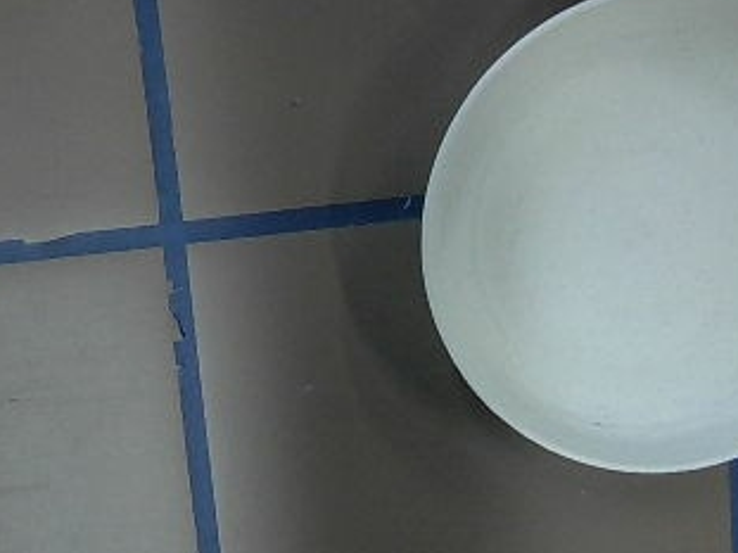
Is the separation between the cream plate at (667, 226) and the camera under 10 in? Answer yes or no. no
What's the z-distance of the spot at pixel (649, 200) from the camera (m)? ~0.491 m
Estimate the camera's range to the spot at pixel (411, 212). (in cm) ~48.5 cm
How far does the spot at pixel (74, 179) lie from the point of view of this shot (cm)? ~46.5 cm
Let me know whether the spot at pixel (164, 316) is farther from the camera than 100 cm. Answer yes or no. no
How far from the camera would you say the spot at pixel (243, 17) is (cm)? ~46.8 cm
